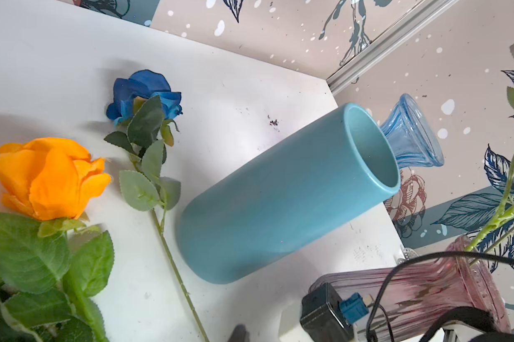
Horizontally in the camera view, the space between the smoky pink vase at [432, 287] and the leaf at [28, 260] lies on which side of the leaf, right or left?
Answer: right
Sharing only one half of the picture, right or left, which half would mostly show the blue rose at [147, 84]?
Answer: left
Under the rule 'ignore the blue ceramic vase at [326, 174] unless it is the farther of it and the smoky pink vase at [432, 287] from the lens', is the blue ceramic vase at [326, 174] ignored?
Answer: yes
To keep the leaf from colliding with the blue ceramic vase at [326, 174], which sideways direction in the image should it not be moved, right or left?
Answer: right
Suppose we store range-from-camera for the leaf and the smoky pink vase at [432, 287]. Which gets the minimum of the two ranges, the smoky pink vase at [432, 287] or the leaf?
Answer: the leaf
Sorting the blue rose at [147, 84] and the blue ceramic vase at [326, 174] by pixel row counted from the top, largest first, which ends up first in the list: the blue rose at [147, 84] or the blue ceramic vase at [326, 174]?
Answer: the blue ceramic vase
